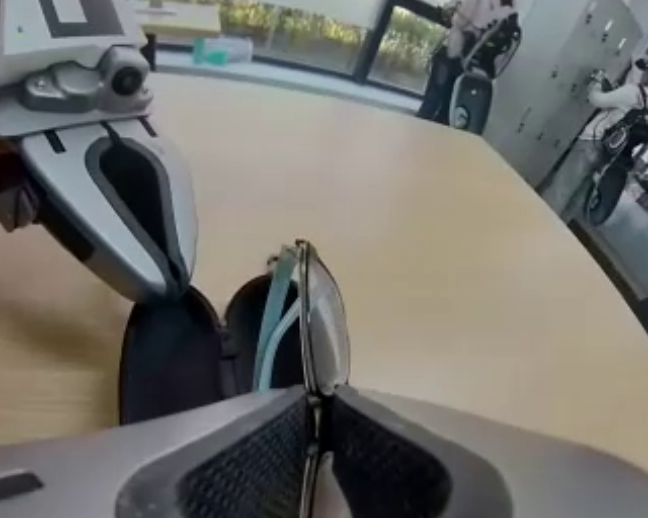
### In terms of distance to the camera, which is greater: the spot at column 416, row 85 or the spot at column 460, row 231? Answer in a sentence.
My answer is the spot at column 416, row 85.

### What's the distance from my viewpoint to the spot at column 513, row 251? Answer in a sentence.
I'd say 43 cm.

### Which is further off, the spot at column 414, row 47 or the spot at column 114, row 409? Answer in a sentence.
The farther one is the spot at column 414, row 47.

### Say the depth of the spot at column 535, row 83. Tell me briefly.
Roughly 164 cm from the viewpoint.

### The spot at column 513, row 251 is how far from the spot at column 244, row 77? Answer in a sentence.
I get 182 cm.

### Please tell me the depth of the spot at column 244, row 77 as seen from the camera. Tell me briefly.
Roughly 166 cm.

